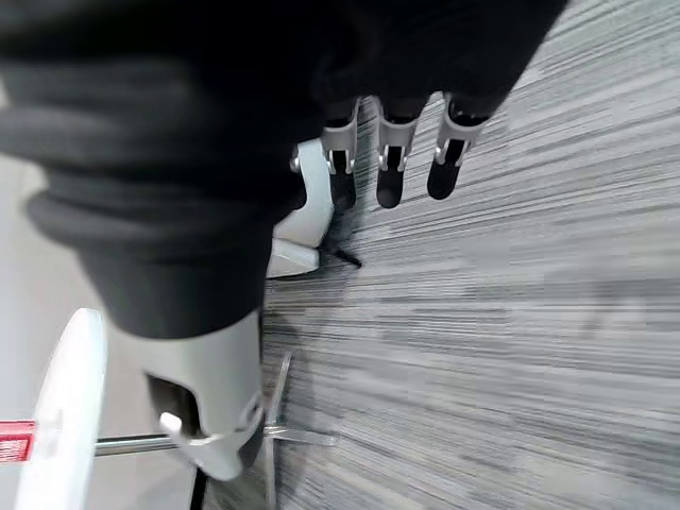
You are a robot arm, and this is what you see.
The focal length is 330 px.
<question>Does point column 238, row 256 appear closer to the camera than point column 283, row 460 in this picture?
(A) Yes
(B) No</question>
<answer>A</answer>
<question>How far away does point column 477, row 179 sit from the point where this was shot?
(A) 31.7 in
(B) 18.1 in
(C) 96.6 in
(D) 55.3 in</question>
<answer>A</answer>
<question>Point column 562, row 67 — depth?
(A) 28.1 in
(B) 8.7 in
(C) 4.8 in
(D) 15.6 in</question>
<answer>A</answer>
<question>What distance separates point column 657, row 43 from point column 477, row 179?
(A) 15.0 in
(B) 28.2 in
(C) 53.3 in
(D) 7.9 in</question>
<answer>A</answer>
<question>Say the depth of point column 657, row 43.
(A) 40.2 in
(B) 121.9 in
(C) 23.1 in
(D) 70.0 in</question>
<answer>C</answer>
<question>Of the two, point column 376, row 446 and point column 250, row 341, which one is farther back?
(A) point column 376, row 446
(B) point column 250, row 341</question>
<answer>A</answer>
